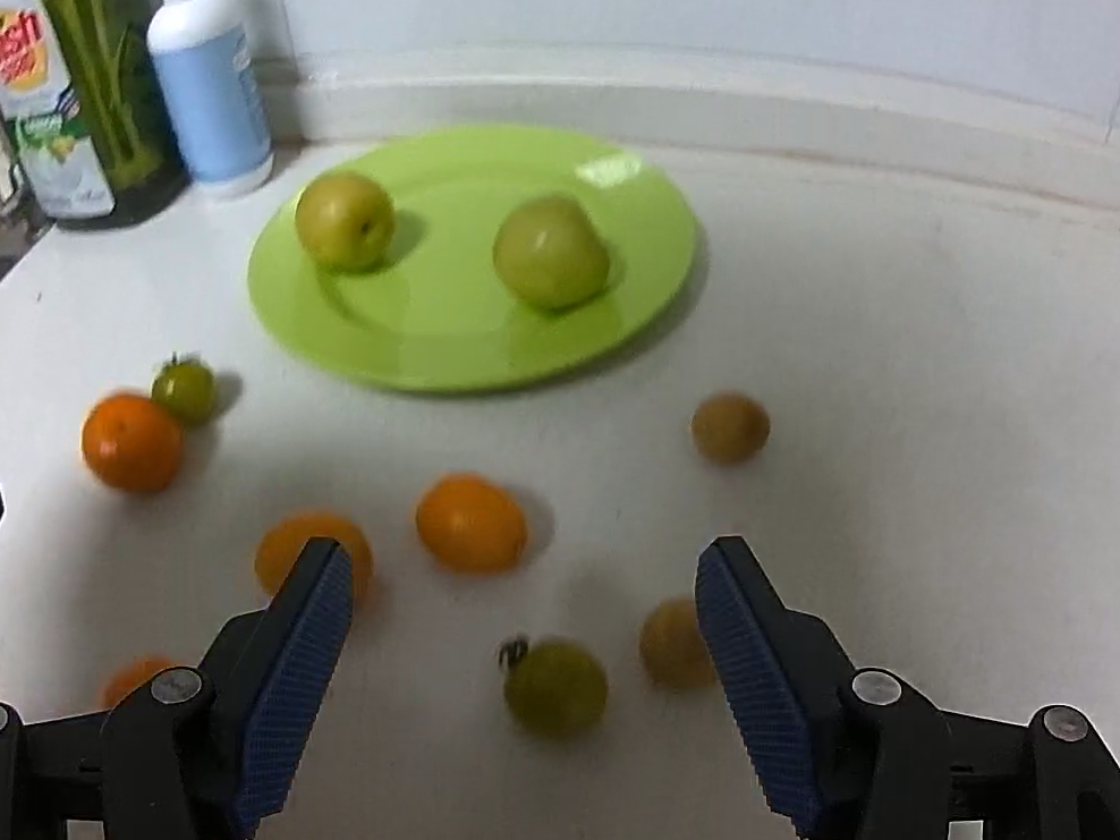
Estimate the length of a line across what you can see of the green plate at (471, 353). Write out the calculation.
Actual size ~ 22.0 cm
Edge pixels: (246, 269), (699, 251)
Size in pixels = sqrt((699 - 246)**2 + (269 - 251)**2) = 453 px
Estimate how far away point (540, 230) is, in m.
0.289
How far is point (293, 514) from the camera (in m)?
0.246
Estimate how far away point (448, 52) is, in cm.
42.7
